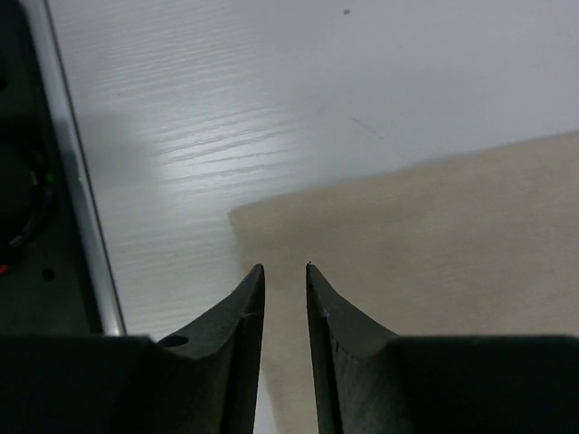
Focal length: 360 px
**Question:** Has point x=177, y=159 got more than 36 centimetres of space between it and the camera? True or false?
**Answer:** false

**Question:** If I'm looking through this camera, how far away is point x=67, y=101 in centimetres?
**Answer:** 18.8

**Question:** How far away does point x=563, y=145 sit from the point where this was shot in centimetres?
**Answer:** 20.3

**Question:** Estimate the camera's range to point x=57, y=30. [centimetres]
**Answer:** 18.7

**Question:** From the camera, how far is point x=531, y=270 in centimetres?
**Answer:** 20.7

